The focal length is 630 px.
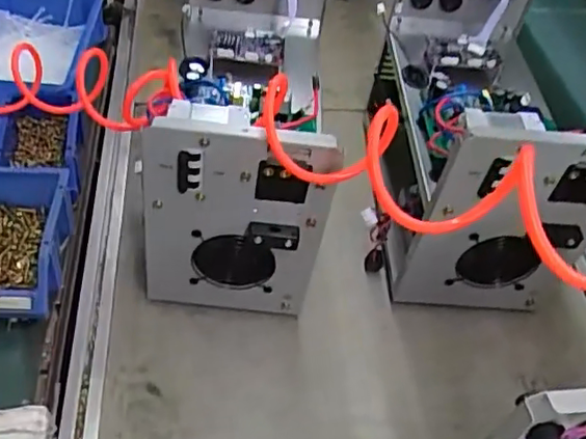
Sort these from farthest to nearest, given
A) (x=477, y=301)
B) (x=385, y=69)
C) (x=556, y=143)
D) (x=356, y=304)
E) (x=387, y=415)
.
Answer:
(x=385, y=69) → (x=356, y=304) → (x=477, y=301) → (x=387, y=415) → (x=556, y=143)

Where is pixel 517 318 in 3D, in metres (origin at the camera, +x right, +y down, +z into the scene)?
(0.269, 0.119, 0.785)

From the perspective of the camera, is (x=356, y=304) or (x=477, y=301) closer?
(x=477, y=301)

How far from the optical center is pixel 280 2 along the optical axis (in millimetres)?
827

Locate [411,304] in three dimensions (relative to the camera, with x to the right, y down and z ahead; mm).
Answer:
(142, 103, 776)

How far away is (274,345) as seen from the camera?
2.402 ft

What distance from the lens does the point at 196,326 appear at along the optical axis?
725 millimetres

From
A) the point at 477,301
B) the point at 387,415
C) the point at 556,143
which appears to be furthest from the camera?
the point at 477,301

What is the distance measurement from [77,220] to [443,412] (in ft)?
1.637

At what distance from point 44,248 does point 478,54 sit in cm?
57.4

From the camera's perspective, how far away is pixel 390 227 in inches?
30.55

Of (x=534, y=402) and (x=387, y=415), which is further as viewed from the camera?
(x=387, y=415)

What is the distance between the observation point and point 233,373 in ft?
2.313

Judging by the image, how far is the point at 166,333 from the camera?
0.712m

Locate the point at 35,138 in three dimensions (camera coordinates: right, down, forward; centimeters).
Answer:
(-35.8, -11.3, 84.6)

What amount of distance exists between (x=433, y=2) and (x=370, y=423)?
551mm

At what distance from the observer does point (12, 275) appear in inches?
27.11

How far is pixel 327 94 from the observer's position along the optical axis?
3.398 feet

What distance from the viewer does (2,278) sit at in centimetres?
69.1

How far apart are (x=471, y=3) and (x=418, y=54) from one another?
0.337 ft

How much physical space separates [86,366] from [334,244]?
339 mm

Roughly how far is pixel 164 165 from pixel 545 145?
0.348m

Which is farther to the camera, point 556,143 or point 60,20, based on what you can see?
point 60,20
